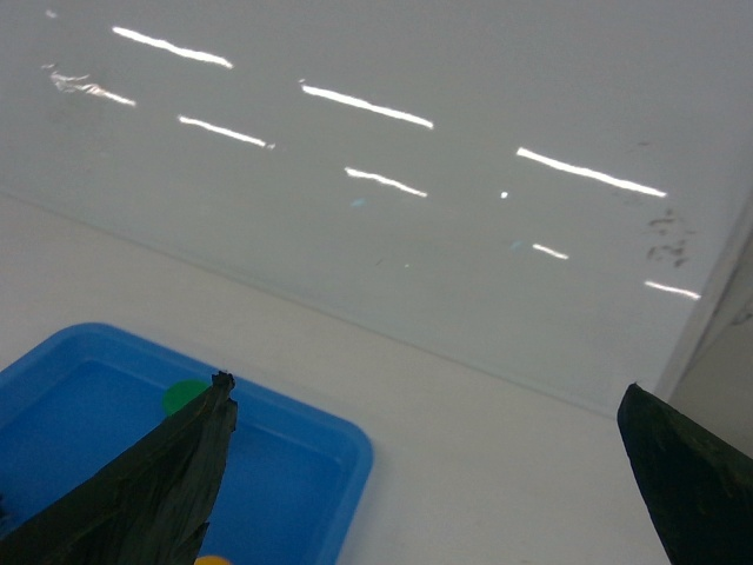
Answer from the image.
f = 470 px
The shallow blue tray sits 0.450 m from the gripper's fingertips.
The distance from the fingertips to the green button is 0.324 m.
